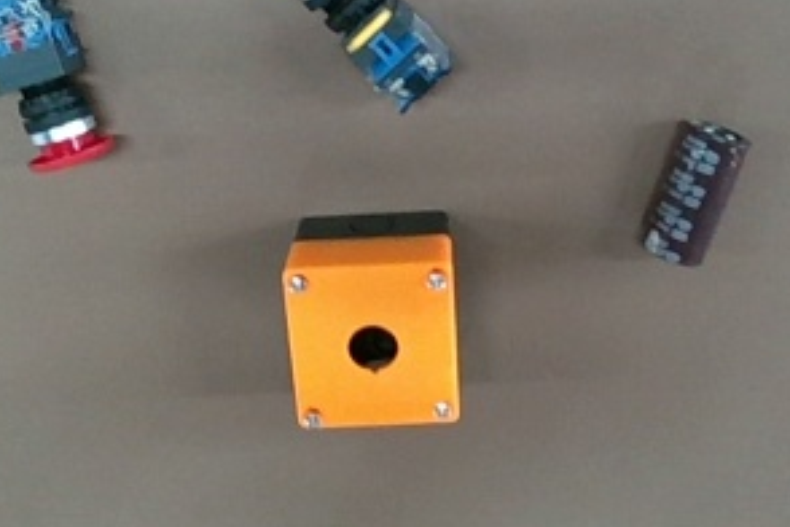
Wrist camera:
Operator: width of the orange box at pixel (372, 289)?
Robot: 7.1 centimeters
Operator: Tell me how far into the scene the orange box at pixel (372, 289) sits, measured from the camera.
Robot: 44.0 centimeters
